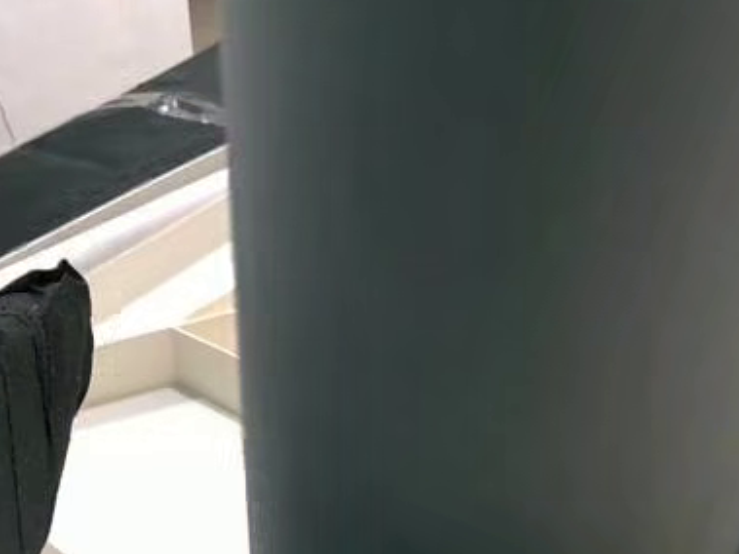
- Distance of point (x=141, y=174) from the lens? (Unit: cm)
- Depth: 56.5cm.
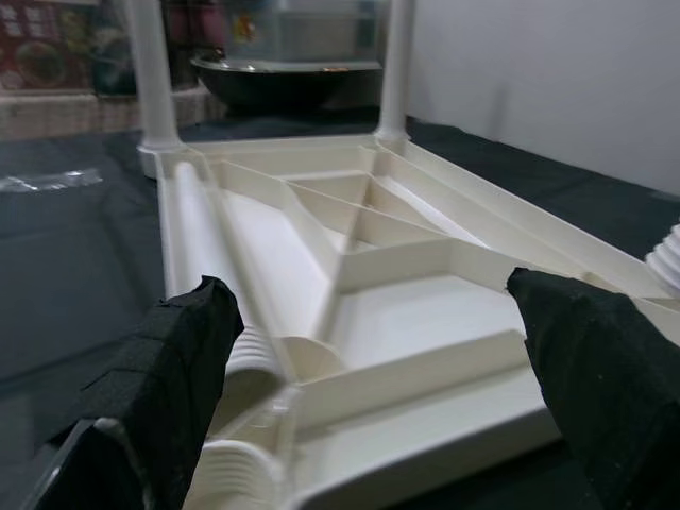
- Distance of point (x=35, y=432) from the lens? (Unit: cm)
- Depth: 21.3cm.
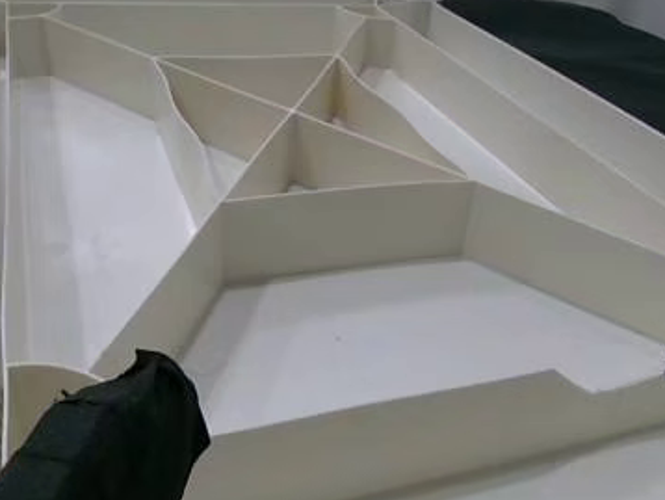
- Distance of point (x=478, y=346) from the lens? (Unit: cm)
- Depth: 25.9cm.
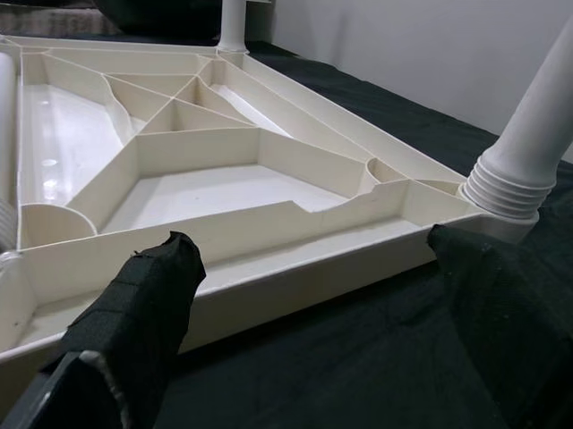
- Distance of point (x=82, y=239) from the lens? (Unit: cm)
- Depth: 15.9cm.
